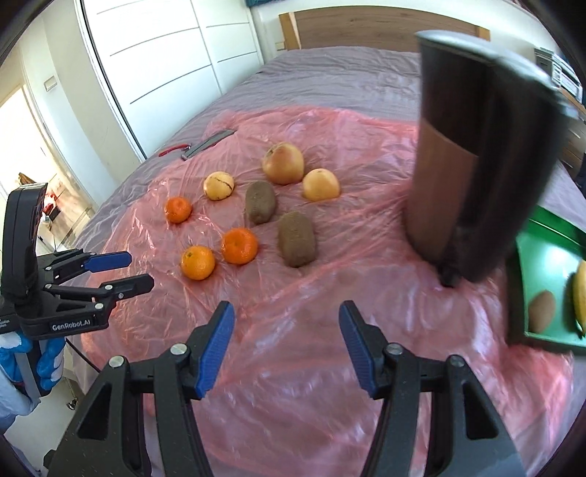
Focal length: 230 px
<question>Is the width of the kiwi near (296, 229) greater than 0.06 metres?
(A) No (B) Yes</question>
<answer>(A) No</answer>
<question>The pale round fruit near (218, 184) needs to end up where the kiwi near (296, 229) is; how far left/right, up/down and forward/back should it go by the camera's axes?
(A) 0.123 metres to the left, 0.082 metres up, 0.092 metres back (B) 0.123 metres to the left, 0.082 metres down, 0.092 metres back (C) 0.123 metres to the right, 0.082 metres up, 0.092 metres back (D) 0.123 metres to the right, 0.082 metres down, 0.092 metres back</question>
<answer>(D) 0.123 metres to the right, 0.082 metres down, 0.092 metres back</answer>
